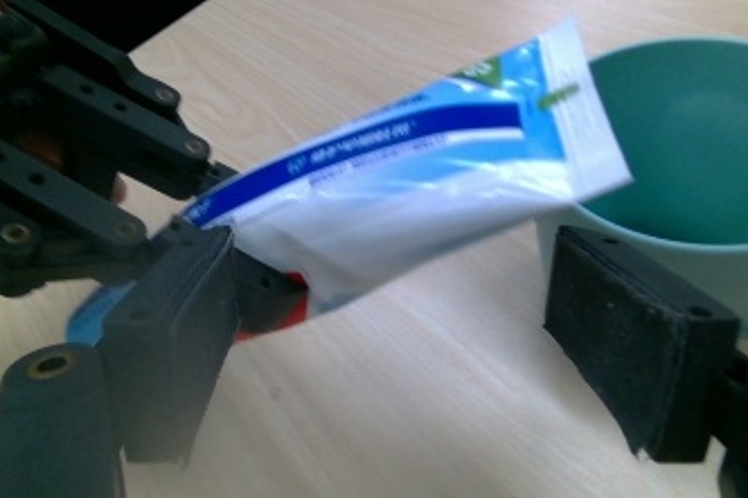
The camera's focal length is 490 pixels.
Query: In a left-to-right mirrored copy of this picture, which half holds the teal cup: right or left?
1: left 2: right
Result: 1: left
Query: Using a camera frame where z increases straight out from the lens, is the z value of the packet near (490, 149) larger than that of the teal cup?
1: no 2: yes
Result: 1: no
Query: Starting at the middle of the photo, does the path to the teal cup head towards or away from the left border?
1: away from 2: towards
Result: 1: away from
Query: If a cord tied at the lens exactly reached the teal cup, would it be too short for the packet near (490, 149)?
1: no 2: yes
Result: 1: no
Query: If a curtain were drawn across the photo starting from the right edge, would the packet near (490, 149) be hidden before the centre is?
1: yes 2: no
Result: 1: yes
